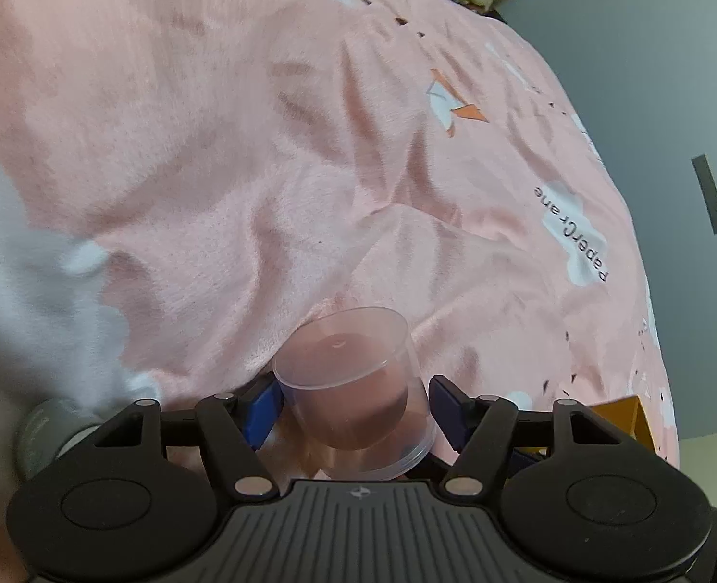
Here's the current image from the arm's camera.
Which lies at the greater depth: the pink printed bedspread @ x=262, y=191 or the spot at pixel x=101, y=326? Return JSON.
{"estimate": "pink printed bedspread @ x=262, y=191"}

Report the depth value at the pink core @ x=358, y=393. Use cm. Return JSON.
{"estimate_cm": 12.1}

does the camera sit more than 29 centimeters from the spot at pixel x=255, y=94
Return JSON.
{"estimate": false}

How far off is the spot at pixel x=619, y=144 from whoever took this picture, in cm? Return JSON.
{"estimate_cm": 135.9}

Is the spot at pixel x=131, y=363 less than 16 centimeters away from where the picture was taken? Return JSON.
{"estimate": true}

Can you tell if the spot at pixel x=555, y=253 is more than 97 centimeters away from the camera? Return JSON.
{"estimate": false}

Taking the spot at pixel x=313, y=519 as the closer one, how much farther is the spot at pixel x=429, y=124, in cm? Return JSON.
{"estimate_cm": 17.8}

